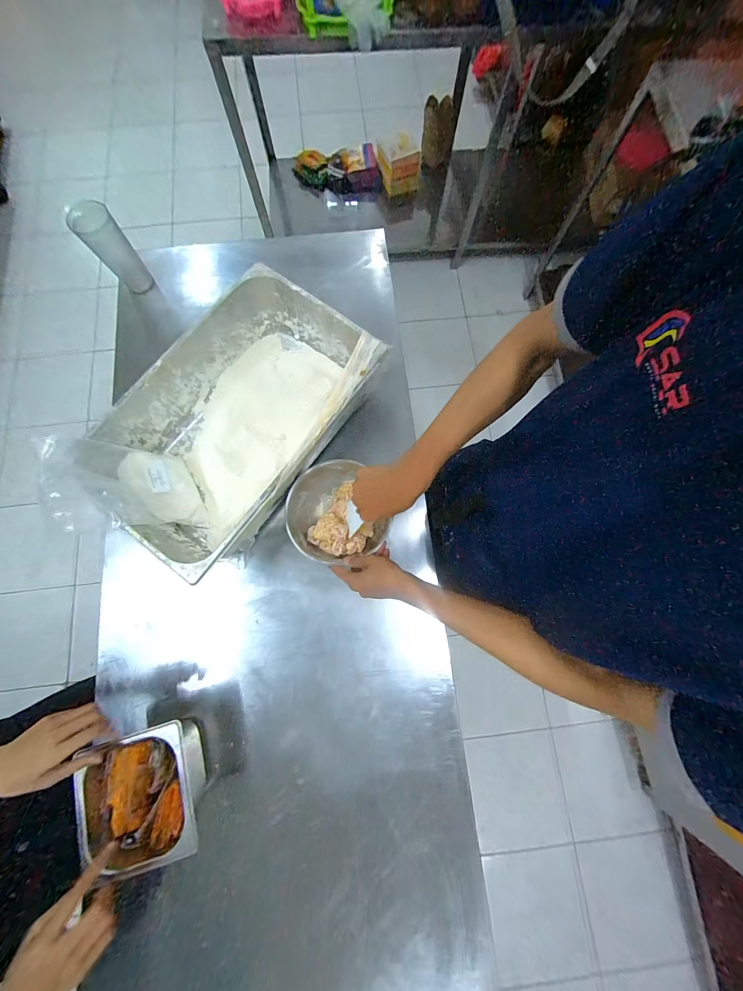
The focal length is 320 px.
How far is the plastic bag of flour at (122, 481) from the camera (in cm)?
57.2
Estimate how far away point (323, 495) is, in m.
0.584
